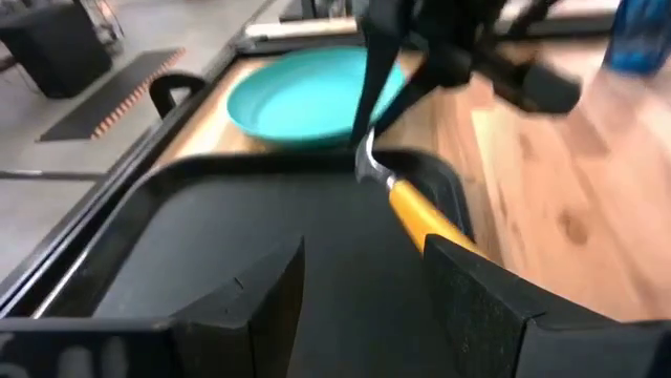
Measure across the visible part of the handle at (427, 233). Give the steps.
Actual size ≈ 1.5 cm
Edges: (416, 245), (444, 216)
Apparent size = sqrt((444 - 416)^2 + (245 - 216)^2) = 40 px
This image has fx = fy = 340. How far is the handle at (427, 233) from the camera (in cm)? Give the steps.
Depth = focal length * actual size / apparent size = 340 * 1.5 / 40 = 12.8 cm
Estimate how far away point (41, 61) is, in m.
2.626
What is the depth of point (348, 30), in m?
0.663
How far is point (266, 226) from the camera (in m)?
0.344
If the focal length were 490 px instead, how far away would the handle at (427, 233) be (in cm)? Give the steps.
Depth = focal length * actual size / apparent size = 490 * 1.5 / 40 = 18.4 cm
